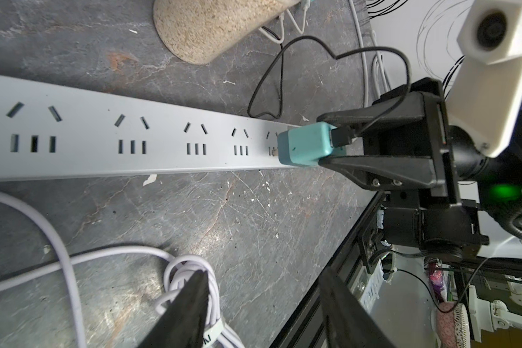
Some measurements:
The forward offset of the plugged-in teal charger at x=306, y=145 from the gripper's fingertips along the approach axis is 11 cm.
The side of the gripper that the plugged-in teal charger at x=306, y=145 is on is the right.
